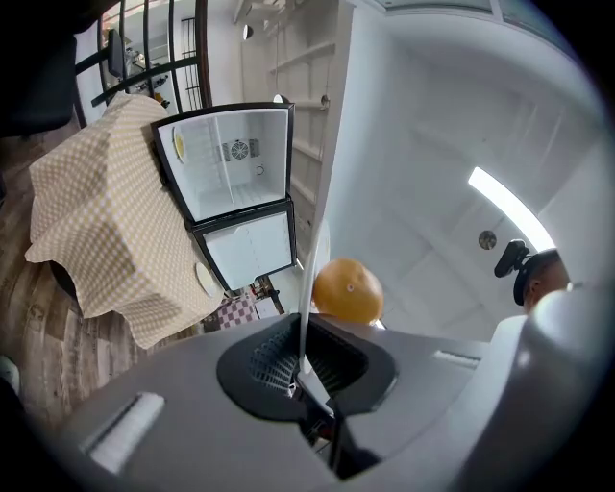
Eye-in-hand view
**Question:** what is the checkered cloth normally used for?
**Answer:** covering a table

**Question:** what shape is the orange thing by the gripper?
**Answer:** round

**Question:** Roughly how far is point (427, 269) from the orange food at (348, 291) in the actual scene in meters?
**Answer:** 3.25

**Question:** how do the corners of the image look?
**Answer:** dark, from the fisheye lens

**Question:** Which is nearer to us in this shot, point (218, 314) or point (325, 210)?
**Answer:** point (218, 314)

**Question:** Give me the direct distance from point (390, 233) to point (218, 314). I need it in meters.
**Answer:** 3.31

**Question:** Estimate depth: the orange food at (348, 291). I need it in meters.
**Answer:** 0.11

